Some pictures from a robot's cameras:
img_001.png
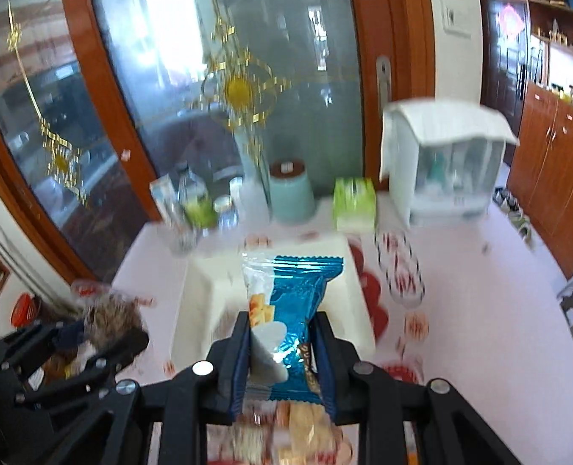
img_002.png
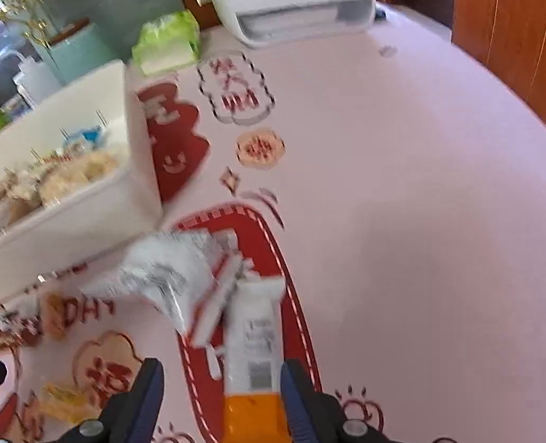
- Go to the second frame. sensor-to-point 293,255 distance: 0.26m
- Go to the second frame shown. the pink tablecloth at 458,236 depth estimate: 0.25m
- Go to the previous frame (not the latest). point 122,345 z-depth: 0.13m
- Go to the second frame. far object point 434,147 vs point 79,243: point 434,147
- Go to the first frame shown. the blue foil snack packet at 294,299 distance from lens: 0.11m
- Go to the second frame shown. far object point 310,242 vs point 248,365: point 310,242
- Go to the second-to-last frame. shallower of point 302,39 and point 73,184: point 302,39
